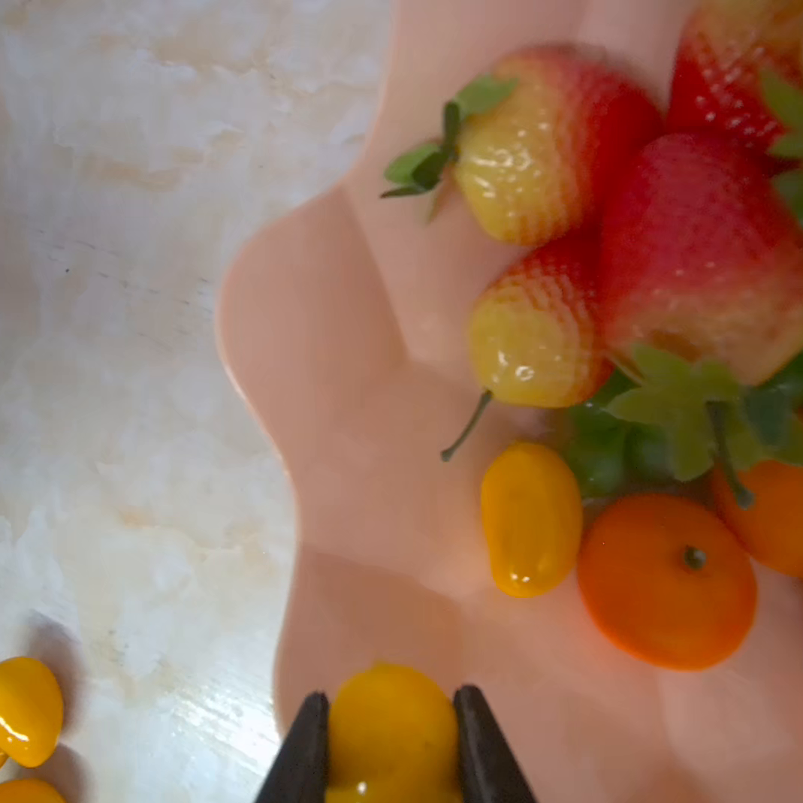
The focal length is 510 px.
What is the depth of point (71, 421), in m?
0.21
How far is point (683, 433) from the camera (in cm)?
11.2
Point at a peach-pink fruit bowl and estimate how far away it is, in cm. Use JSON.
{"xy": [340, 327], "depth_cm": 13.6}
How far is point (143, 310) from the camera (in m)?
0.21
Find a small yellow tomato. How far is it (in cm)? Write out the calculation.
Location: (395, 781)
Opposite edges: (327, 782), (459, 782)
Span in the image = 459 - 327 = 132 px
Real span ≈ 2.0 cm
Depth = focal length * real span / span in the image = 510 * 2.0 / 132 = 7.7 cm
